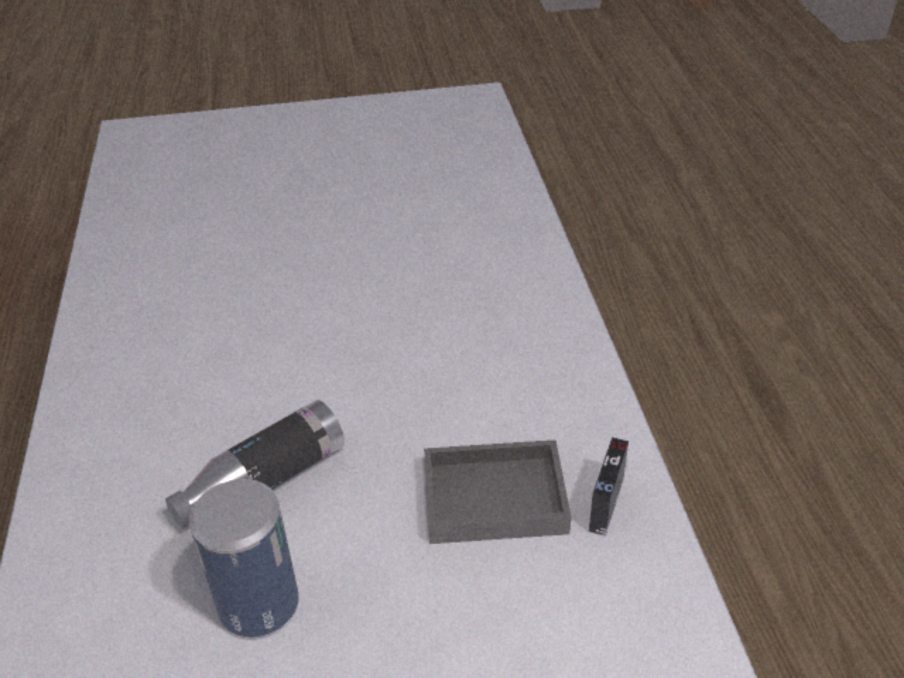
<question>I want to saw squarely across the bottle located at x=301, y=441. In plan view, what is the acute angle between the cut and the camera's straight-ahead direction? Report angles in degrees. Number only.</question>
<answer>40</answer>
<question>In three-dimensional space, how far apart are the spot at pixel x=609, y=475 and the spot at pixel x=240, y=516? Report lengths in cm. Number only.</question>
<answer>30.8</answer>
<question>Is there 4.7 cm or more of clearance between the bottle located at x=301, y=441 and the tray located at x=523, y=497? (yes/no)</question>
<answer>Yes</answer>
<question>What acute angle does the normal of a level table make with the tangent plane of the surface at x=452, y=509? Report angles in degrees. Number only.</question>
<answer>90</answer>
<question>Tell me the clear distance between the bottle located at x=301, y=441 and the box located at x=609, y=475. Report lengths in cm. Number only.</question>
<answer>23.5</answer>
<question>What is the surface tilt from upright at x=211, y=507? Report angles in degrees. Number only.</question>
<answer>90</answer>
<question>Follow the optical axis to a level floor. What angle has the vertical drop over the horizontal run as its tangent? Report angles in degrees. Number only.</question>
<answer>41</answer>
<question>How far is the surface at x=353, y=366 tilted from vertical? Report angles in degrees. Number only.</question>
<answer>90</answer>
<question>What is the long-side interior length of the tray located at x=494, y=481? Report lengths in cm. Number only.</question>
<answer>10.9</answer>
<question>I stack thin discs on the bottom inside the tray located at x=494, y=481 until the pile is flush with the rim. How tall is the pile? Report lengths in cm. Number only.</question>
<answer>1.8</answer>
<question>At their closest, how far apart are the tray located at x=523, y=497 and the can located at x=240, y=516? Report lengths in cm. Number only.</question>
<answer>11.7</answer>
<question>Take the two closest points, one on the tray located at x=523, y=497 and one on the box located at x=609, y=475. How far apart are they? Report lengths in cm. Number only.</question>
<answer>1.6</answer>
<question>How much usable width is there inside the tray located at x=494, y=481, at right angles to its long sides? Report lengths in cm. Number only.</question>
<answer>7.7</answer>
